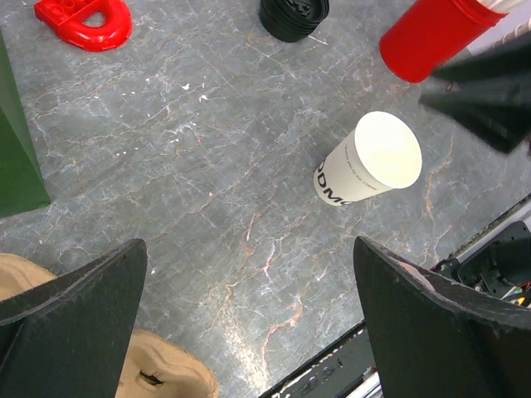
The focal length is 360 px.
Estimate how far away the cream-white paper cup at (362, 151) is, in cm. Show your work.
Physical span ≈ 7.5 cm
Endpoints: (356, 127), (375, 194)
Apparent span = sqrt((375 - 356)^2 + (194 - 127)^2) = 70 px
Distance from the camera = focal length * physical span / apparent span = 360 * 7.5 / 70 = 38.6 cm
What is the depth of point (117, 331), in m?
0.116
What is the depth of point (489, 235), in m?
0.557
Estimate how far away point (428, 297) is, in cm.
8.5
